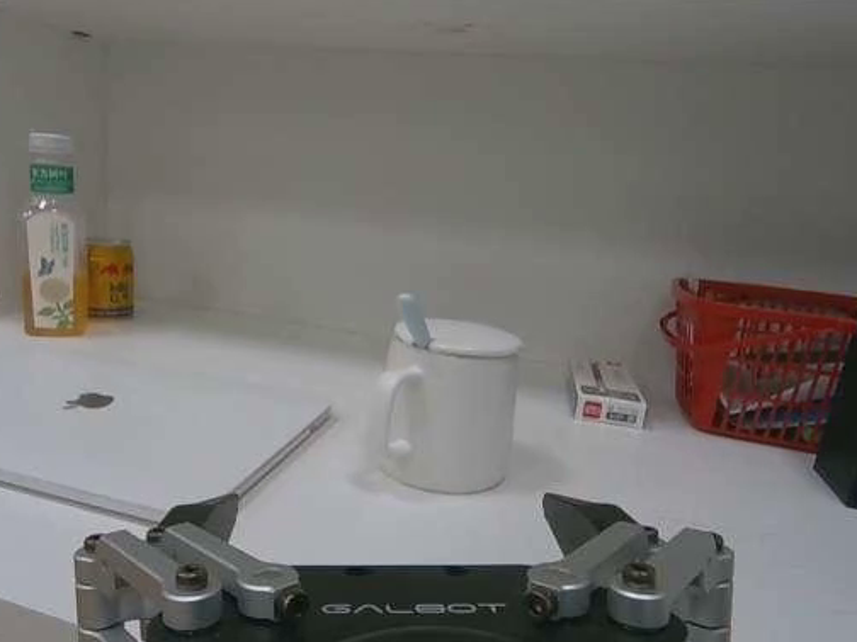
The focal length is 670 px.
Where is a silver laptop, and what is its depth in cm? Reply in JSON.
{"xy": [68, 422], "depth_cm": 45.0}
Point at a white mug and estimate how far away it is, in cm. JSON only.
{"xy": [449, 405], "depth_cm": 40.8}
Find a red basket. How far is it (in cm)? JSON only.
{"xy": [764, 379], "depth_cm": 54.0}
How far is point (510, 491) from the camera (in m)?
0.434
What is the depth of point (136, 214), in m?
0.893
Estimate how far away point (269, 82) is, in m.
0.794
